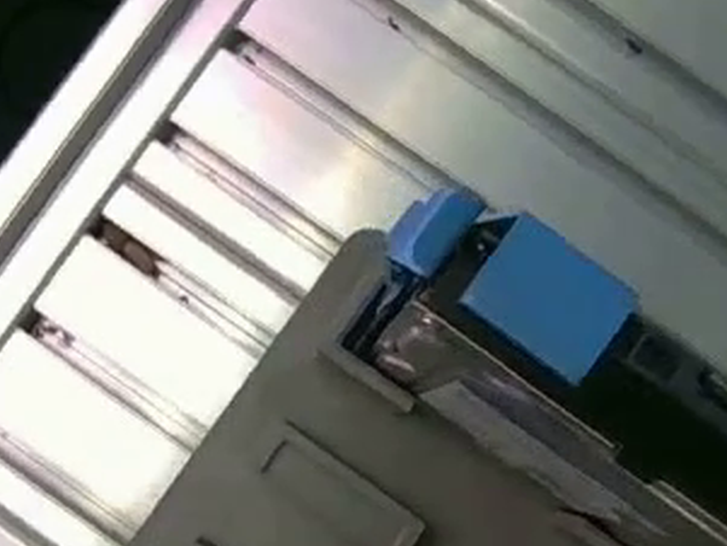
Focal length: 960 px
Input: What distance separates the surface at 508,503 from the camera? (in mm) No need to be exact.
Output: 313
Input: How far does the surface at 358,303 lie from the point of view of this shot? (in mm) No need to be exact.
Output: 286
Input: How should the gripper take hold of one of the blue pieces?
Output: Gently, by its outer edges
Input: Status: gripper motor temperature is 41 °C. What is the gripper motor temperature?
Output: The gripper motor temperature is 41 °C.
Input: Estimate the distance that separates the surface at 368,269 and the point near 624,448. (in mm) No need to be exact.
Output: 160
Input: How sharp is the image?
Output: Rather soft and blurry
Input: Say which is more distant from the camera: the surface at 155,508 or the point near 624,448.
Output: surface at 155,508
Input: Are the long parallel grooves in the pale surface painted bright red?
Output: No, the grooves in the pale surface are greyish, not bright red.
